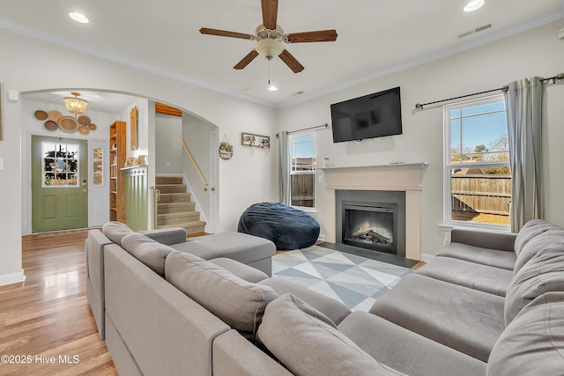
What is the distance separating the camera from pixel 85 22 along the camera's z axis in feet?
8.63

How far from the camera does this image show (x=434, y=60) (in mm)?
3361

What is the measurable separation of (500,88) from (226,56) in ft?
11.1

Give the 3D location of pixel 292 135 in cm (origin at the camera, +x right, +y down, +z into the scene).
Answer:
(21, -112, 525)

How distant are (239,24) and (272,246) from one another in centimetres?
247

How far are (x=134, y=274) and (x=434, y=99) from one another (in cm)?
388

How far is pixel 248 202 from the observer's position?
4.98 metres

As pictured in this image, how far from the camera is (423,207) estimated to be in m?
3.48

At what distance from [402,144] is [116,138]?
20.1 feet

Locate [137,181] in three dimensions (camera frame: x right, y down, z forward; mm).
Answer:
(-2892, -123, 4941)

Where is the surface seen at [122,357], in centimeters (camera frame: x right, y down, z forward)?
(-87, 92, 134)

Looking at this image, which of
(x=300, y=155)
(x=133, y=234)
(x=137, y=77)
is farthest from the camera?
(x=300, y=155)

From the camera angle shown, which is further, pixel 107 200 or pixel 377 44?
pixel 107 200

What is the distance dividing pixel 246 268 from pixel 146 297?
3.00ft

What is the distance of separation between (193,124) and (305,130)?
273 centimetres

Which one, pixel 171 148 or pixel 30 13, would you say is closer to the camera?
pixel 30 13

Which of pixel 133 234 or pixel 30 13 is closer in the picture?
pixel 133 234

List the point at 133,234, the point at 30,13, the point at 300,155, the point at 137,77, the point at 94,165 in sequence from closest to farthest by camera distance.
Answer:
1. the point at 133,234
2. the point at 30,13
3. the point at 137,77
4. the point at 300,155
5. the point at 94,165

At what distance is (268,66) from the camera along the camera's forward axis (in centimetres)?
362

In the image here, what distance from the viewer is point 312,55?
332 cm

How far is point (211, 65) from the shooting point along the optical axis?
3.63 m

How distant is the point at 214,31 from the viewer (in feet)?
7.22

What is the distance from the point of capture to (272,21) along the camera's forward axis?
2.09 metres
